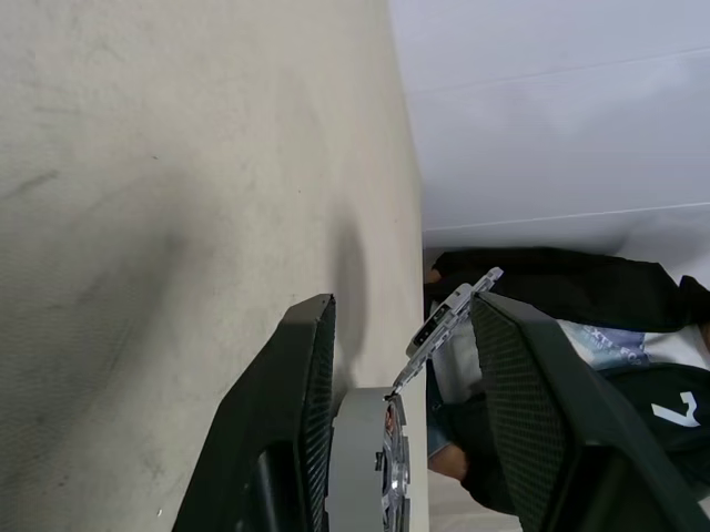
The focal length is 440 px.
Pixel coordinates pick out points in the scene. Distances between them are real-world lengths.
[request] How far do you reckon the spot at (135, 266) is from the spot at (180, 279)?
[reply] 1.7 centimetres
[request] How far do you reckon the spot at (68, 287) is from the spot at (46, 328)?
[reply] 0.9 centimetres
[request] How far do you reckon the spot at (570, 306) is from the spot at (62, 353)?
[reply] 95.0 centimetres
